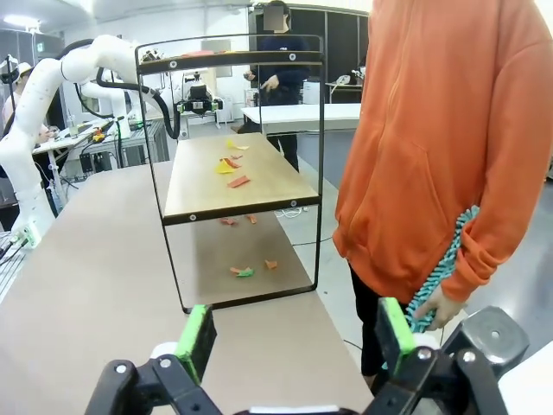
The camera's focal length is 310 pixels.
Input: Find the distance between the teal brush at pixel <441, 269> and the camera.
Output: roughly 517 mm
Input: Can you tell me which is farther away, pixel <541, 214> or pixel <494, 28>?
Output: pixel <541, 214>
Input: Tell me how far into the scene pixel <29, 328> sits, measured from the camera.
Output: roughly 418 mm
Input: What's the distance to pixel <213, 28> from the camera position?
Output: roughly 4684 mm
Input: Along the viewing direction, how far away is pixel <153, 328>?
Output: roughly 424 mm
